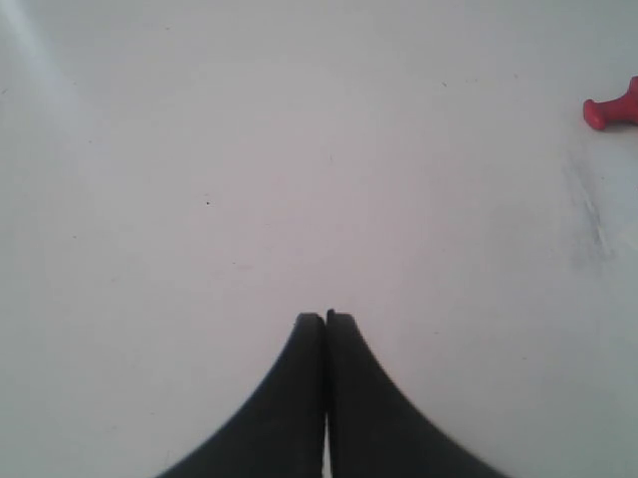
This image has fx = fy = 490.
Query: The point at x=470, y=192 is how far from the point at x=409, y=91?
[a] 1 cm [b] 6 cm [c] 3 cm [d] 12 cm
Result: d
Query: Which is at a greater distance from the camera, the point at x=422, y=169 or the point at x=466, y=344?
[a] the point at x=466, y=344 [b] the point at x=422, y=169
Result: b
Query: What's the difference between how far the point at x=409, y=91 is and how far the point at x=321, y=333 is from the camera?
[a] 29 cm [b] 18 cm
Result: a
